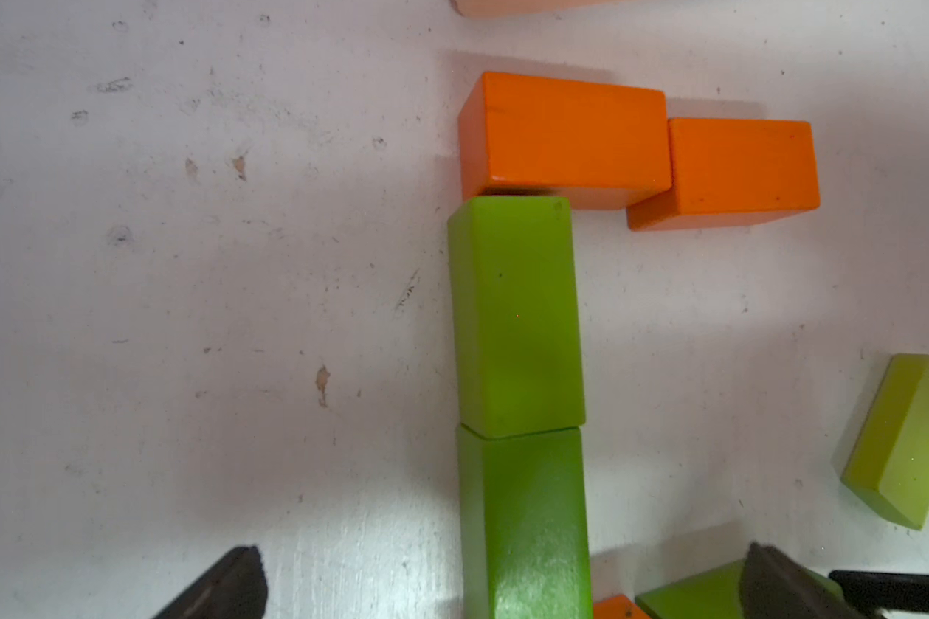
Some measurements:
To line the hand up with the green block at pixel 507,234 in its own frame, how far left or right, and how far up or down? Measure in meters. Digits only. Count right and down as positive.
[0.003, -0.042]

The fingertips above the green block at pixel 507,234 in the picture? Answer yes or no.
no

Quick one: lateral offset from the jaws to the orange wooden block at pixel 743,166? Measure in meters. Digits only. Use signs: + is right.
0.078

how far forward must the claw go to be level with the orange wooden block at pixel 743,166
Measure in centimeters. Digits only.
9.5

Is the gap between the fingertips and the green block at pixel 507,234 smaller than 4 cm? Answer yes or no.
no

